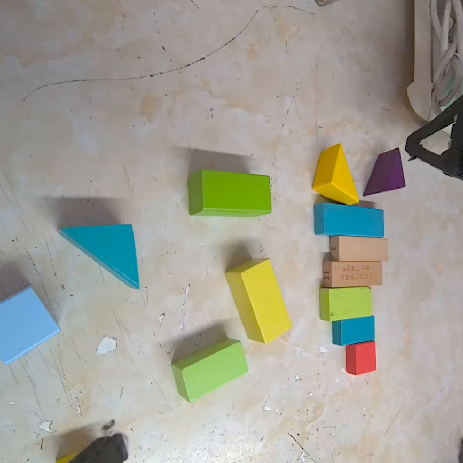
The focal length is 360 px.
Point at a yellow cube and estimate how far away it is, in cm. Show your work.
Pixel: (254, 285)
Edges: (245, 262), (273, 339)
Size in the image = sqrt((273 - 245)**2 + (339 - 262)**2) = 82 px
Real size ~ 6.3 cm
Distance from the camera = focal length * real size / size in the image = 360 * 6.3 / 82 = 27.7 cm
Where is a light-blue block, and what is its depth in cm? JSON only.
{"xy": [15, 323], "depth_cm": 19.6}
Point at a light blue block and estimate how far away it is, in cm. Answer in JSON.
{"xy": [336, 219], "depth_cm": 35.9}
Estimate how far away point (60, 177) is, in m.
0.24
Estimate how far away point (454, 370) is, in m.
0.49
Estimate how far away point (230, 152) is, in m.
0.31
